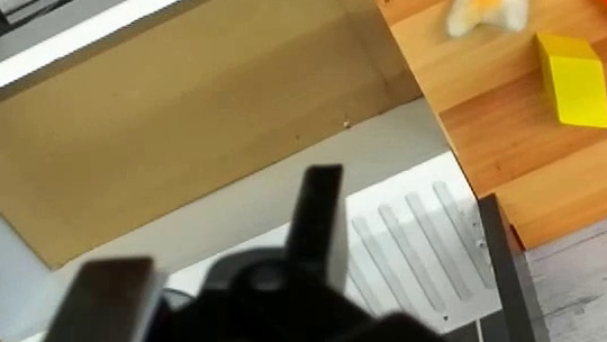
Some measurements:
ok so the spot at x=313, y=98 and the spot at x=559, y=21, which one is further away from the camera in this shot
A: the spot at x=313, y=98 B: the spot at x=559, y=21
A
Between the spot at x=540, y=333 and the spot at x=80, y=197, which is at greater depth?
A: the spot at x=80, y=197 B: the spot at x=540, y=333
A
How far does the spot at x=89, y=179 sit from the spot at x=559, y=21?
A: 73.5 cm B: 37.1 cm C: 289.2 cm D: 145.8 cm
B
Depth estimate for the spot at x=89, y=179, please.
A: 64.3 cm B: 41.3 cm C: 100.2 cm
A
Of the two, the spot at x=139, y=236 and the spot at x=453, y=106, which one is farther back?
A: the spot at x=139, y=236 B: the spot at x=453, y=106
A
